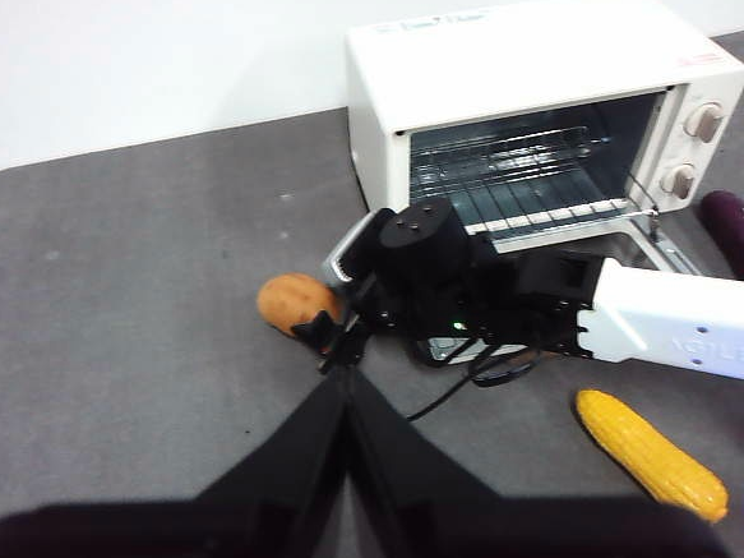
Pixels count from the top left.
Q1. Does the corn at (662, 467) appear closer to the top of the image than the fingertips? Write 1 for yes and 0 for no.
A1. 0.

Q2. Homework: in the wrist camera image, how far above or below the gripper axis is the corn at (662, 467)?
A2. 237 mm down.

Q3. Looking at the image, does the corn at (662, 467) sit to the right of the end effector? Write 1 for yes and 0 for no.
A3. 1

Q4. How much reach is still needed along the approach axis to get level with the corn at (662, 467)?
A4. 273 mm.

